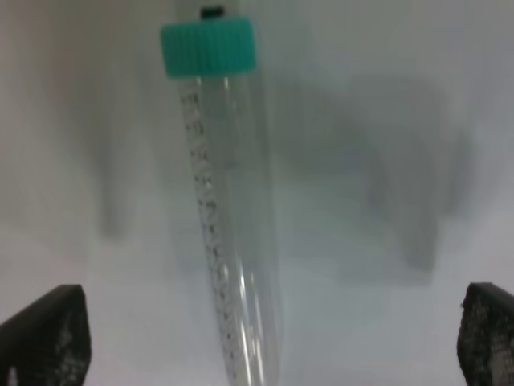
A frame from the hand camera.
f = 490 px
gripper advance to level with the teal cap: 2cm
gripper centering move for the teal cap: 1cm to the left, then 6cm up
